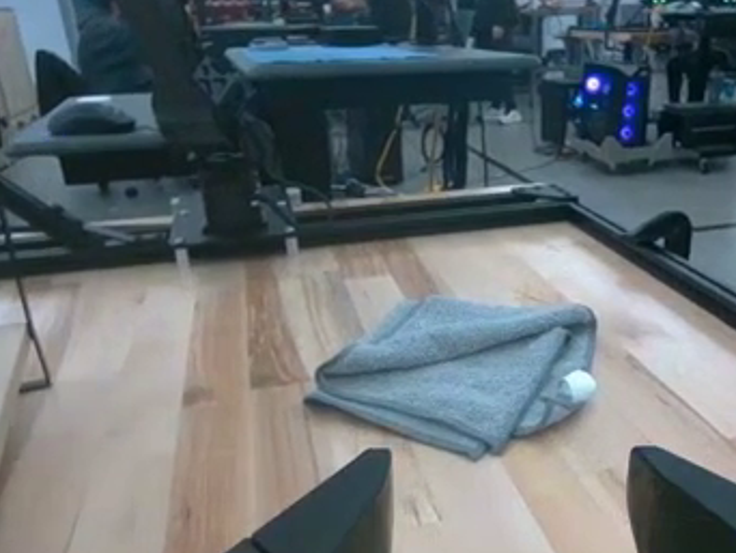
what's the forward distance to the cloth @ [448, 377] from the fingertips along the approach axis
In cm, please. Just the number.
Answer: 31.9
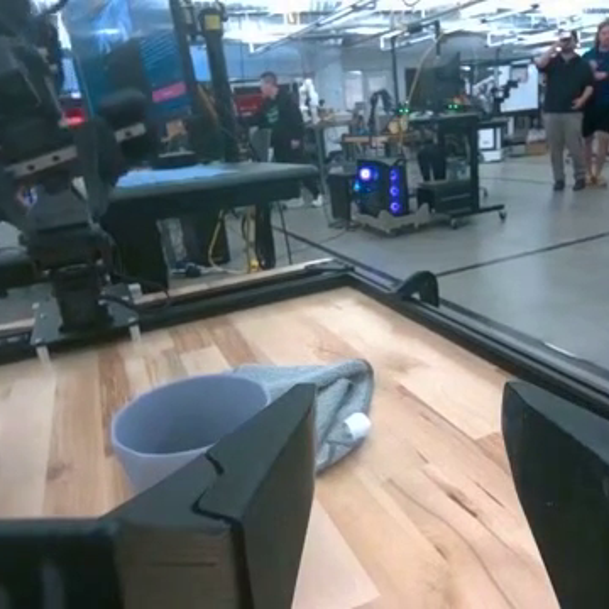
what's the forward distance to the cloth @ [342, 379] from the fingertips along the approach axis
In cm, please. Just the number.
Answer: 35.4
